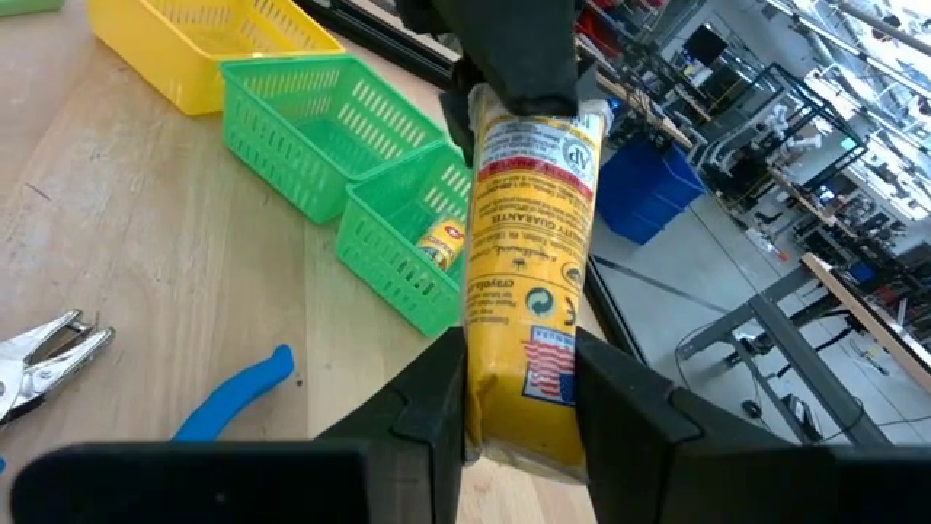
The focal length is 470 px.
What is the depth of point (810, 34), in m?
4.111
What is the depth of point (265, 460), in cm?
3.5
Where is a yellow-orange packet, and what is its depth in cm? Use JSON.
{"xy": [538, 152], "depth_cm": 10.2}
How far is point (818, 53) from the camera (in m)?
4.128
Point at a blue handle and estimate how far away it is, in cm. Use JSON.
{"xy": [264, 376], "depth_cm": 21.3}
